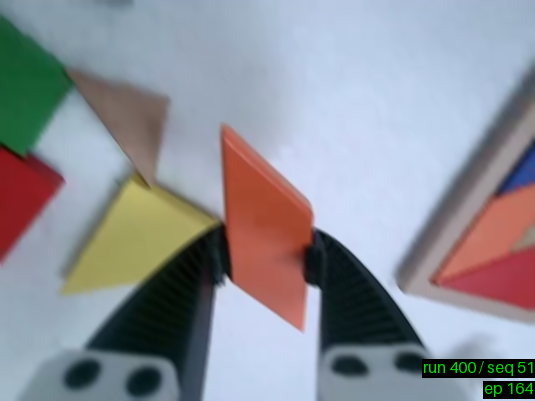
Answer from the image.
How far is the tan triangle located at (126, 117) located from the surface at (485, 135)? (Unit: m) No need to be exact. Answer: 0.14
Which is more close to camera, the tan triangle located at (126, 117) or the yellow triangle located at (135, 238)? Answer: tan triangle
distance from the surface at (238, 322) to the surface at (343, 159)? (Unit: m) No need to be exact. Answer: 0.10
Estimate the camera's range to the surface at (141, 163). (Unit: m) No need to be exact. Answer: 0.14
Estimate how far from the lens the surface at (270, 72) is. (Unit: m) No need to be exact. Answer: 0.14
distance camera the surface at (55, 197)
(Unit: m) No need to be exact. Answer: 0.15
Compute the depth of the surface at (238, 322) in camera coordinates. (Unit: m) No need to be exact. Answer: 0.19
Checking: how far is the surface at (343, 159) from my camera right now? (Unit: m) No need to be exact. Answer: 0.15
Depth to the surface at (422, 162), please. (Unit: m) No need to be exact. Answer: 0.16
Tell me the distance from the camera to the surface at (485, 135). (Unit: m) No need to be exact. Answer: 0.16
